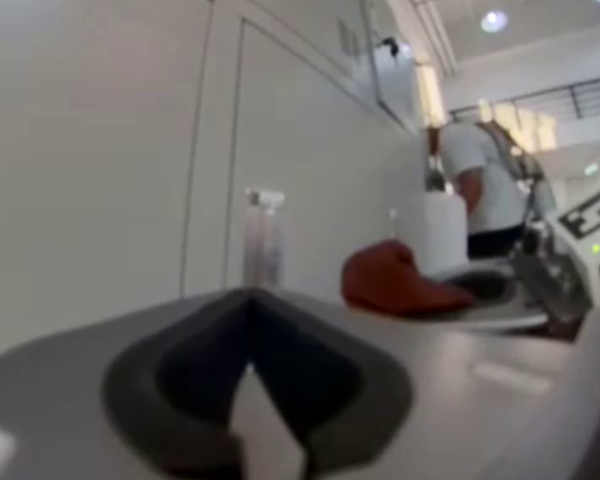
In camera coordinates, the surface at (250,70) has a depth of 16.8 cm.
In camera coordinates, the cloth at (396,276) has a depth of 16.1 cm.
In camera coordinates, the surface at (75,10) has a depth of 6.4 cm.
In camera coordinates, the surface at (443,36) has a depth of 413.2 cm.
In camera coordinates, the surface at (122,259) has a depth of 11.5 cm.
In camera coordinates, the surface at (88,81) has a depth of 8.3 cm.
